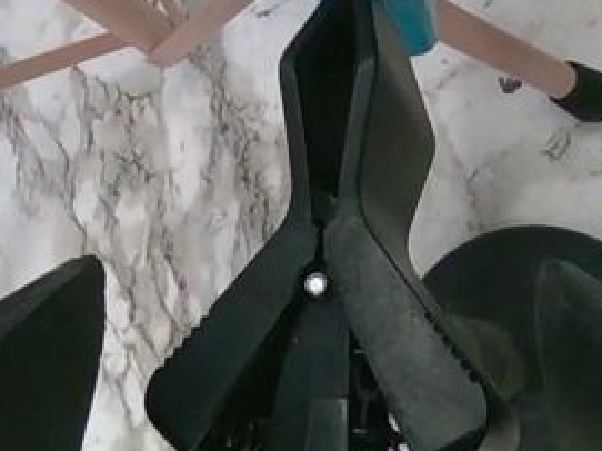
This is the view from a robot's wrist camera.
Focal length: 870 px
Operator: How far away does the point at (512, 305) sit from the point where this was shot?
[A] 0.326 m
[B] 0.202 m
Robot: [A] 0.326 m
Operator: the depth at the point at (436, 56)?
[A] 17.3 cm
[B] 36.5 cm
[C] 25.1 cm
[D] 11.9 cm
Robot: [B] 36.5 cm
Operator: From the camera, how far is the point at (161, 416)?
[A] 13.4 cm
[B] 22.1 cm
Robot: [A] 13.4 cm
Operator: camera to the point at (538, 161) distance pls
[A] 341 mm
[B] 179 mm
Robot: [A] 341 mm
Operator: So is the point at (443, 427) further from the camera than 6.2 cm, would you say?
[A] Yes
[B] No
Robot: [A] Yes
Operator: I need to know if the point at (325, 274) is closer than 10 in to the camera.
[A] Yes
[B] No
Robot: [A] Yes
